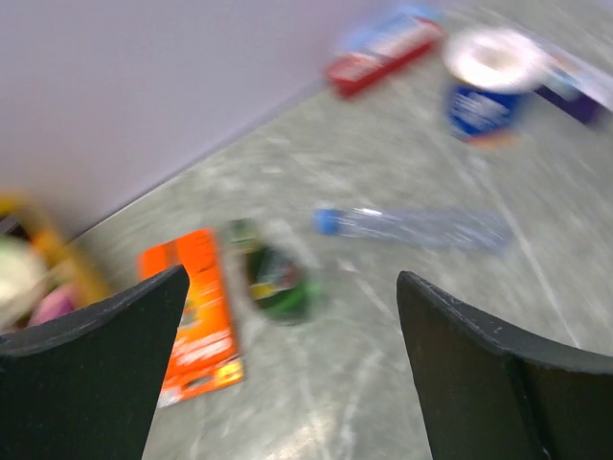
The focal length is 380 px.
### How far away does the green bottle at (280, 289) sit from the point where this was shot?
About 361mm from the camera.

### The green bottle at (280, 289) sits on which side of the fingers, left or right?
Going by the photo, left.

### Sideways move to line up with the blue cap at (324, 218), please.
From here, 27mm right.

### Along the direction of approach, how far does the blue cap at (324, 218) lie ahead of the tips?
Roughly 238mm.

